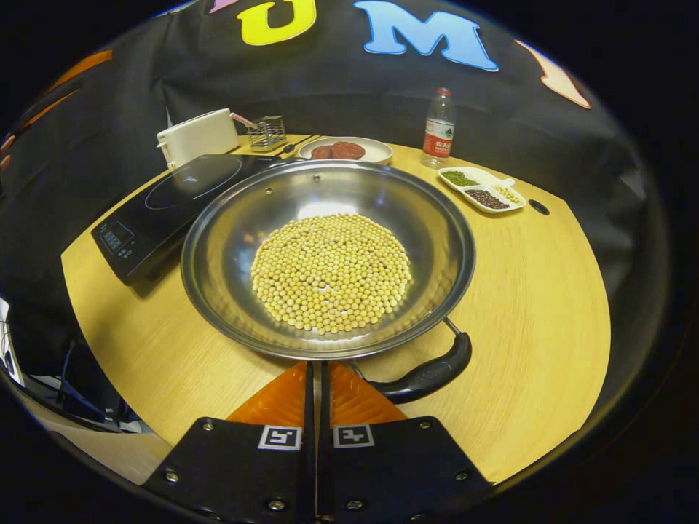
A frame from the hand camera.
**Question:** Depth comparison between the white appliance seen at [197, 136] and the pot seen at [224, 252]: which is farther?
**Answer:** white appliance

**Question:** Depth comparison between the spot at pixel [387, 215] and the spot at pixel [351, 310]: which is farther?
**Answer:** spot at pixel [387, 215]

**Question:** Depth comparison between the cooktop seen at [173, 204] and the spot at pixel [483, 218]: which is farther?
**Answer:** spot at pixel [483, 218]

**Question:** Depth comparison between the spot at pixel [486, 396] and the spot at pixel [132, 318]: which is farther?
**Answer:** spot at pixel [132, 318]

